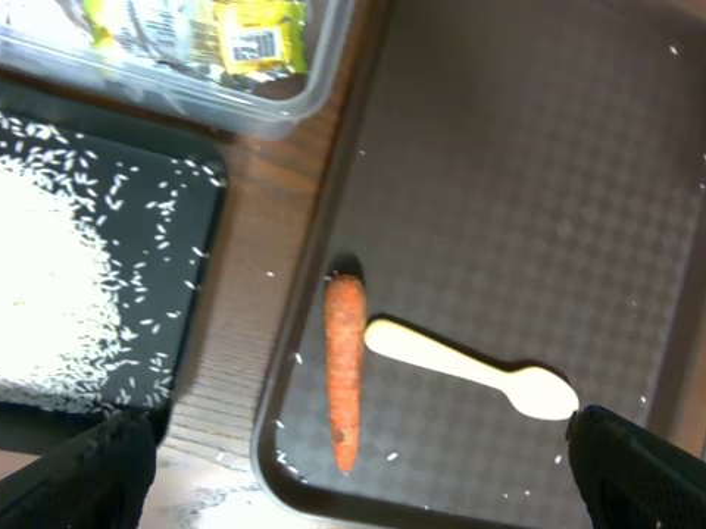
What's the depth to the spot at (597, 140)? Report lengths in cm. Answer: About 34.9 cm from the camera.
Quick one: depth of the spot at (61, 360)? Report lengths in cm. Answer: I'd estimate 28.6 cm.
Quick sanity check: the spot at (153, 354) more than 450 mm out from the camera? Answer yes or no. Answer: No
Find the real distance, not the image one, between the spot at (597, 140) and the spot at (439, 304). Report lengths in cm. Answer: 17.1 cm or so.
